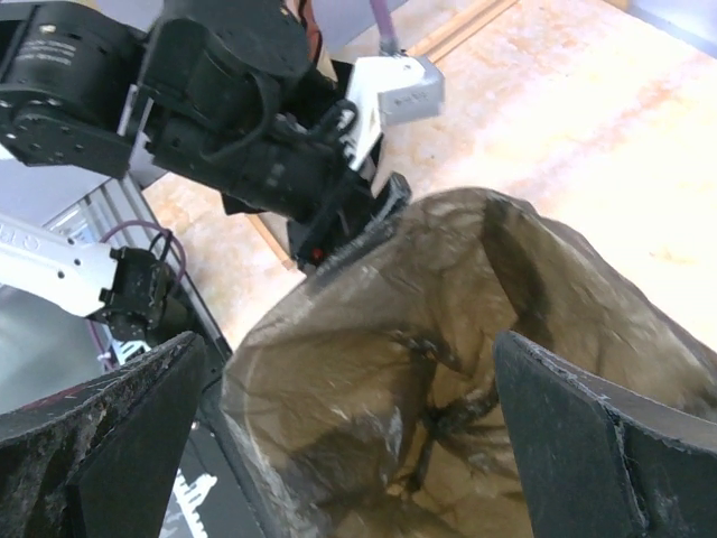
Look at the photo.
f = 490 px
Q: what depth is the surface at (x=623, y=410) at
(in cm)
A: 8.4 centimetres
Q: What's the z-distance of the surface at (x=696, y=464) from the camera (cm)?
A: 6.1 centimetres
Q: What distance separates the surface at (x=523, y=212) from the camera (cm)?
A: 28.3 centimetres
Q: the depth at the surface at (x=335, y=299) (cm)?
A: 30.0 centimetres
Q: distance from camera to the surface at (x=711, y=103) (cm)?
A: 57.7 centimetres
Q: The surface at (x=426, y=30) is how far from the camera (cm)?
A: 74.4 centimetres
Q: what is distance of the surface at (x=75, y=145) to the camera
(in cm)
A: 25.6 centimetres
